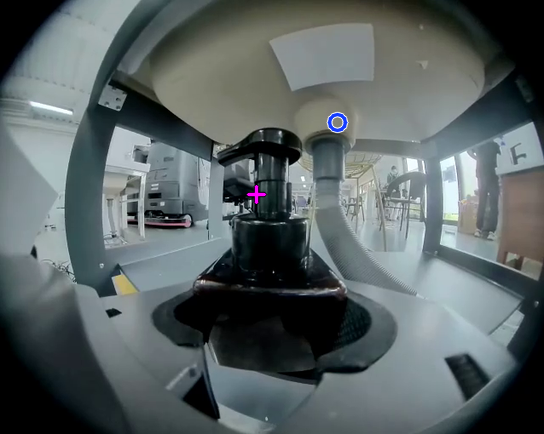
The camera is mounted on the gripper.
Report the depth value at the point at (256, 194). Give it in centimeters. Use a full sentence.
Along the camera's viewing axis, the point at (256, 194) is 9.7cm out.
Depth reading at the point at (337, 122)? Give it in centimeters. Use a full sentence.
The point at (337, 122) lies at roughly 11.3cm from the camera.
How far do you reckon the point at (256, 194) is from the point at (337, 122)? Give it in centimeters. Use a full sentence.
The 3D distance between the point at (256, 194) and the point at (337, 122) comes to 12.2cm.
